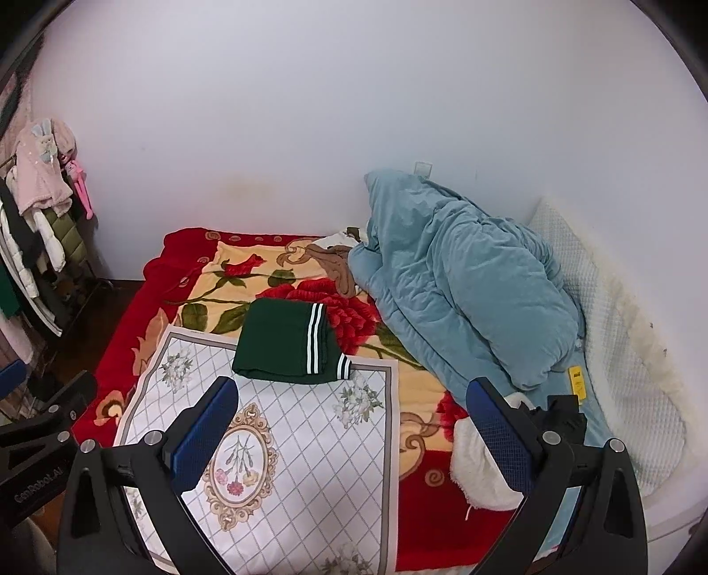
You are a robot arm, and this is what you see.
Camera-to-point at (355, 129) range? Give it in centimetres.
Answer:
102.6 centimeters or so.
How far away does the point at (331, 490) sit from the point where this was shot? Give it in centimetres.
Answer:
60.4 centimeters from the camera.
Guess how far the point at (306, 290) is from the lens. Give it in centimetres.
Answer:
Depth: 111.3 centimeters.
